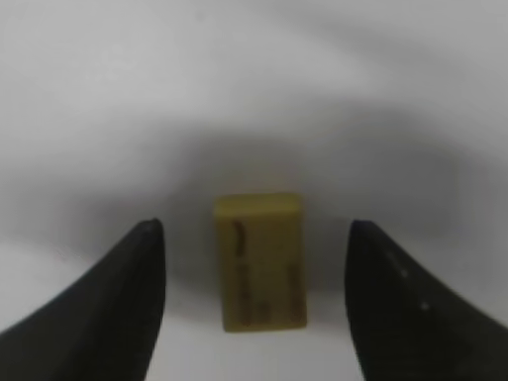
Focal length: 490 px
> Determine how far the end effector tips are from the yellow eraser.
4 mm
